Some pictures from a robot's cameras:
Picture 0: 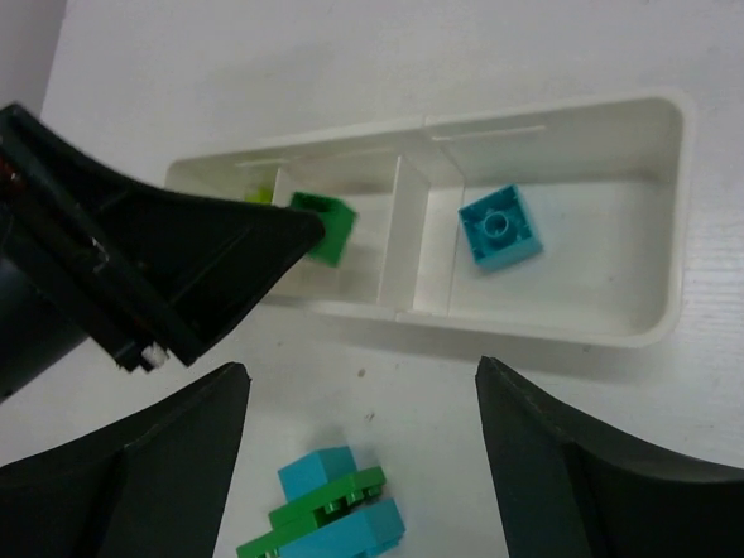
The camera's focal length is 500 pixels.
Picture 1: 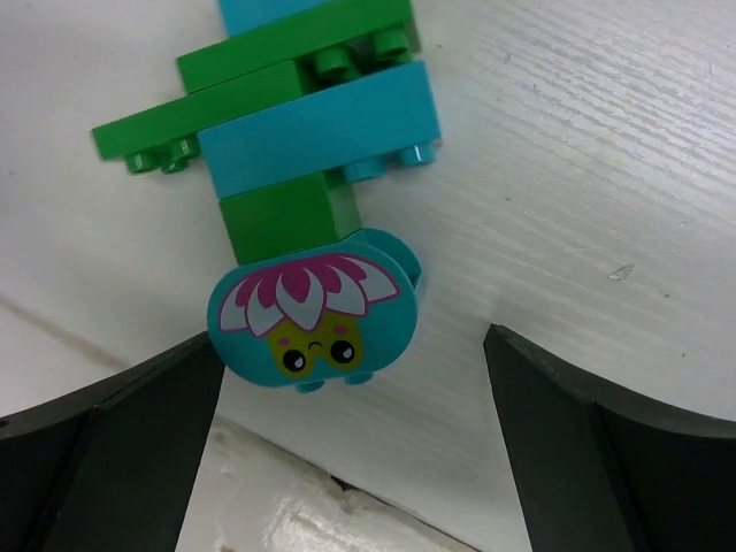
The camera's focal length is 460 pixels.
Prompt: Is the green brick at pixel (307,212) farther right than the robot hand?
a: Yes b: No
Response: b

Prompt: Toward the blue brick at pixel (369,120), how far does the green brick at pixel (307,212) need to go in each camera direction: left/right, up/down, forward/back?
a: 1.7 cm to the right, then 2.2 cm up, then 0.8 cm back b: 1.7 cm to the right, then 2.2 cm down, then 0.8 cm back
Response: a

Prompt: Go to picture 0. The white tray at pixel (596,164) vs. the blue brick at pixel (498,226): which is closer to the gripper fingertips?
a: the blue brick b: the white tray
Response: a

